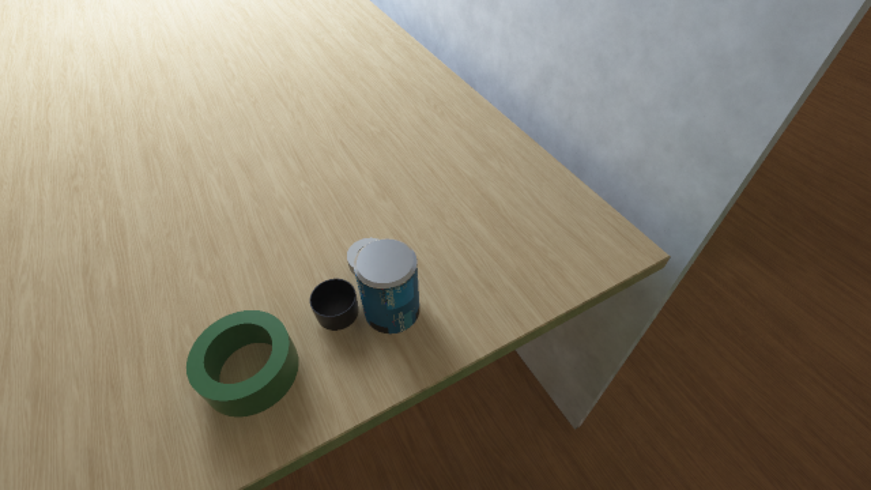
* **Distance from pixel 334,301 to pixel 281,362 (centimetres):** 12
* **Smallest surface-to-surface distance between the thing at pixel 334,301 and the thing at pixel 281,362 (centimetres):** 4
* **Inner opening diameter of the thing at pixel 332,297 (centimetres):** 6
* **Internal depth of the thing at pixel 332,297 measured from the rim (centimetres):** 3
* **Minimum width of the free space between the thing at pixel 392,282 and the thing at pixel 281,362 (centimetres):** 9
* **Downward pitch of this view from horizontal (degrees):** 49
